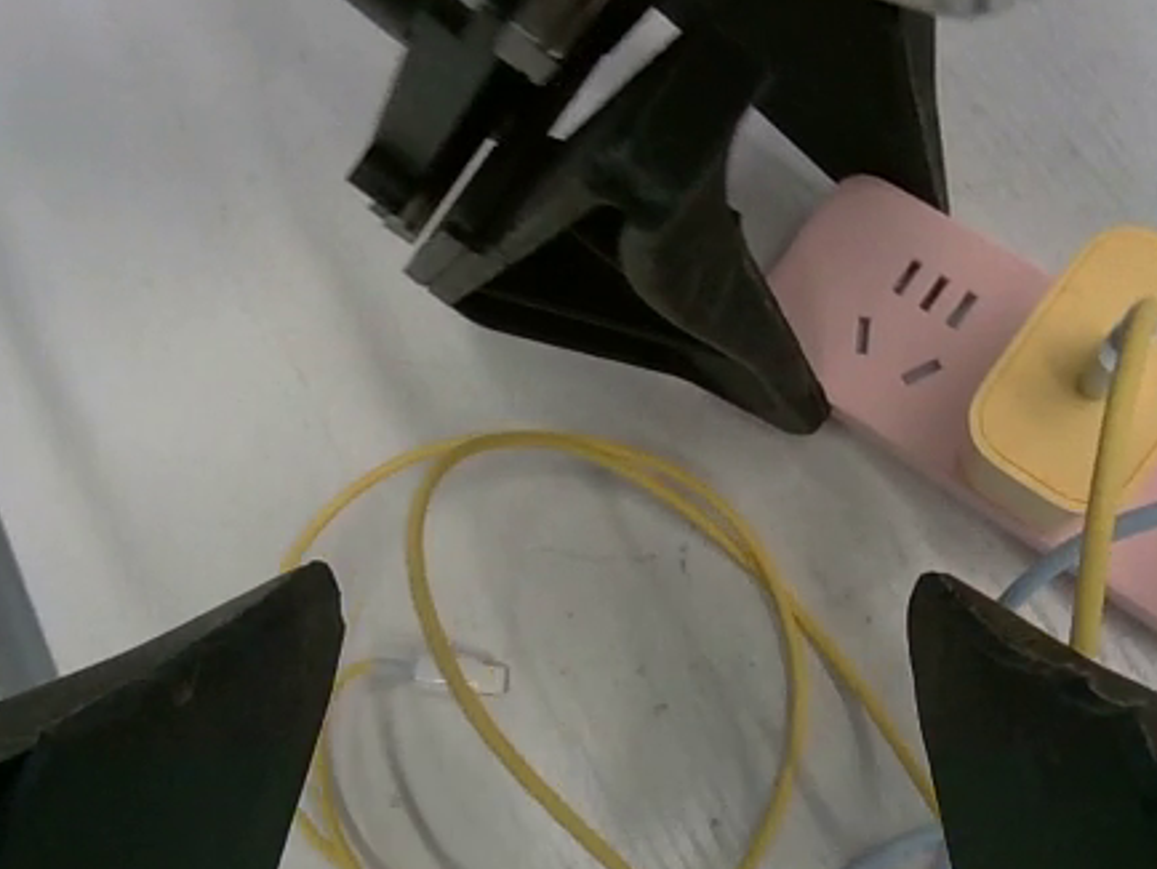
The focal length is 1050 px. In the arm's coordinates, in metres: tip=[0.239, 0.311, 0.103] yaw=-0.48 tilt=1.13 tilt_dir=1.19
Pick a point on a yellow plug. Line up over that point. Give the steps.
Yellow plug: at (1041, 398)
Where the gripper would land: (718, 644)
Gap right in the picture ≈ 0.062 m
Gap up in the picture ≈ 0.031 m
Picture right, in the arm's axes = (cos(yaw), sin(yaw)) = (cos(-0.48), sin(-0.48)) = (0.887, -0.462)
Picture up, in the arm's axes = (-sin(yaw), cos(yaw)) = (0.462, 0.887)
Move = gap right * picture right + gap up * picture up = 0.062 * (0.887, -0.462) + 0.031 * (0.462, 0.887) = (0.069, -0.001) m
Target = tip + move = (0.239, 0.311) + (0.069, -0.001) = (0.308, 0.310) m
Length of the move = sqrt(0.069^2 + (-0.001)^2) = 0.069 m
Lined up before moving (within 0.02 m)? 0.069 >= 0.02, so no
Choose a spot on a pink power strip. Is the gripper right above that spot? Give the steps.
Pink power strip: at (905, 305)
Where the gripper would land: (718, 644)
Gap right in the picture ≈ 0.044 m
Gap up in the picture ≈ 0.063 m
Picture right, in the arm's axes = (cos(yaw), sin(yaw)) = (cos(-0.48), sin(-0.48)) = (0.887, -0.462)
Picture up, in the arm's axes = (-sin(yaw), cos(yaw)) = (0.462, 0.887)
Move = gap right * picture right + gap up * picture up = 0.044 * (0.887, -0.462) + 0.063 * (0.462, 0.887) = (0.068, 0.036) m
Target = tip + move = (0.239, 0.311) + (0.068, 0.036) = (0.307, 0.347) m
Length of the move = sqrt(0.068^2 + 0.036^2) = 0.077 m
Lined up (within 0.02 m)? 0.077 >= 0.02, so no
